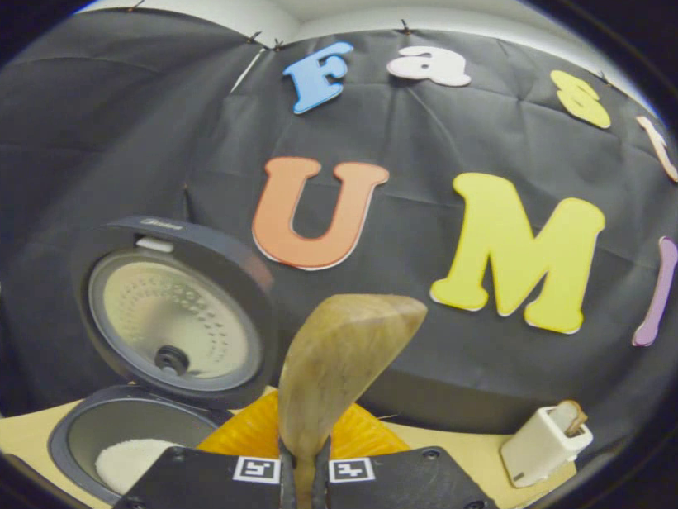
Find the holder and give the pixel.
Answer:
(545, 445)

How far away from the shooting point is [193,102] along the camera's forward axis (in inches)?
26.57

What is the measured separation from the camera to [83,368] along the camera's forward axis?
53.5 cm

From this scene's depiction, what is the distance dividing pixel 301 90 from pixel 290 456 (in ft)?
3.101

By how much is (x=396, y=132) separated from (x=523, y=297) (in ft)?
1.636

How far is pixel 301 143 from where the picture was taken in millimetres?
689

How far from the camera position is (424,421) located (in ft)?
1.629

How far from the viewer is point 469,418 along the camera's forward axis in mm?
453

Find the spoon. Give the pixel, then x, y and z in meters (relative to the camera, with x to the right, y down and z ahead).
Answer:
(345, 363), at (0.003, 0.033, 0.069)

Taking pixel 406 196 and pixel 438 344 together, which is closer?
pixel 438 344

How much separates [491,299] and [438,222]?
0.670 ft

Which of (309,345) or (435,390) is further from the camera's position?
(435,390)

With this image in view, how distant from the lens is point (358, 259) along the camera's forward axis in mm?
583

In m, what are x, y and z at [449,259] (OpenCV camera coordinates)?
(0.223, 0.004, 0.515)

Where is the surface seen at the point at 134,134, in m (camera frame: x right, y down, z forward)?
(-0.564, -0.433, 0.550)

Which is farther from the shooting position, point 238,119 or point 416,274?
point 238,119

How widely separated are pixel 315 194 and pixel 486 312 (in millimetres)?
482

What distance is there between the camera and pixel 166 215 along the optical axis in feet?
2.347

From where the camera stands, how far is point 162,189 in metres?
0.682
